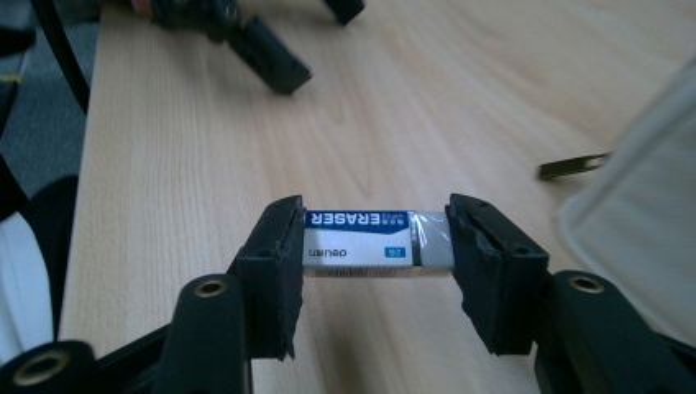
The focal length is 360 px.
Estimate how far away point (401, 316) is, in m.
0.13
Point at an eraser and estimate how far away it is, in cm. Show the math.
Location: (373, 242)
Edge pixels: (379, 210), (379, 276)
Size in the image = 276 - 210 = 66 px
Real size ≈ 1.7 cm
Distance = focal length * real size / size in the image = 360 * 1.7 / 66 = 9.3 cm
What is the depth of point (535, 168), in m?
0.17
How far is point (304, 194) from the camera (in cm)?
16.2
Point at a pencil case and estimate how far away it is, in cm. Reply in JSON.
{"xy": [649, 230], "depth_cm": 11.4}
